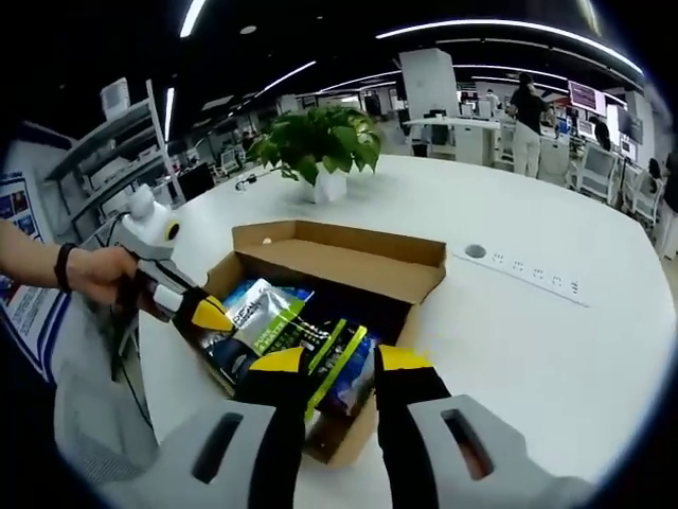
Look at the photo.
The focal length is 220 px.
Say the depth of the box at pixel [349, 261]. 31.7 cm
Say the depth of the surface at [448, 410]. 4.9 cm
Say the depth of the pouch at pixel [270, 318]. 22.3 cm
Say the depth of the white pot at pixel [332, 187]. 63.3 cm
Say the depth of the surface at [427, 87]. 388.6 cm
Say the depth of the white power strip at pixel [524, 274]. 27.4 cm
